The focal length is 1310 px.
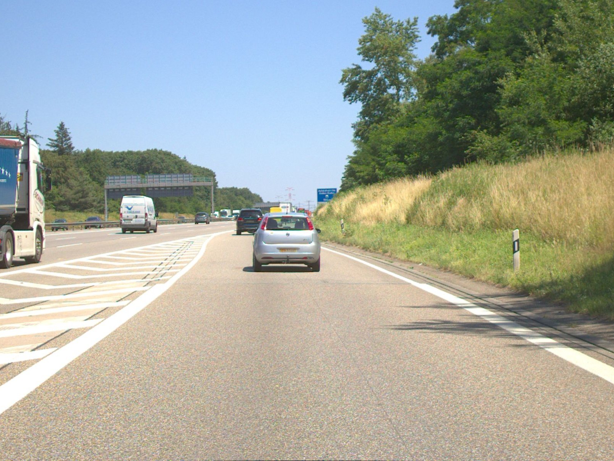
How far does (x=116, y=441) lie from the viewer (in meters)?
8.77

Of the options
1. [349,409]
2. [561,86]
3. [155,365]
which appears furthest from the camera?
[561,86]

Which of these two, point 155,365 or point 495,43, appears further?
point 495,43

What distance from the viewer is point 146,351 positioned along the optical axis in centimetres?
1454

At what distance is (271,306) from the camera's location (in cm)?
2092

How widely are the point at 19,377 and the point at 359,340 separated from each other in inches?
191

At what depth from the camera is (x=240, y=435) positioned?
9067 millimetres

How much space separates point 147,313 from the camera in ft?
65.0

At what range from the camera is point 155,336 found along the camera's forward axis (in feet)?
53.3

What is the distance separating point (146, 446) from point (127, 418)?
4.15 ft

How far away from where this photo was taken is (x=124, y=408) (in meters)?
10.3

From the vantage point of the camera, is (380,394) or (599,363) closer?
(380,394)

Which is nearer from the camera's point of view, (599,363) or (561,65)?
(599,363)

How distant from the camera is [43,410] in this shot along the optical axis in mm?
10174

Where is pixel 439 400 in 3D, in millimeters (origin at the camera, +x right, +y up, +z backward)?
(1078, -1373, -10707)

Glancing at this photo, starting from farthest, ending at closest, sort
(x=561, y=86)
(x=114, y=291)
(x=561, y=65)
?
(x=561, y=65) > (x=561, y=86) > (x=114, y=291)

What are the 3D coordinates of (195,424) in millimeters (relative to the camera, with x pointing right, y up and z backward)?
(-810, -1400, -9578)

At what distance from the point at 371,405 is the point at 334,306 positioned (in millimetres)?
10522

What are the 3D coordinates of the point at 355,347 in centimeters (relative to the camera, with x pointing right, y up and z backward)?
(56, -132, -1490)

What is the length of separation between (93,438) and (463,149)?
7156 centimetres

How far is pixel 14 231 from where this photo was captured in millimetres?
34696

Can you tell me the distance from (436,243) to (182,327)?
24493mm

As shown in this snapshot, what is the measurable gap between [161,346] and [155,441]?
6296 millimetres
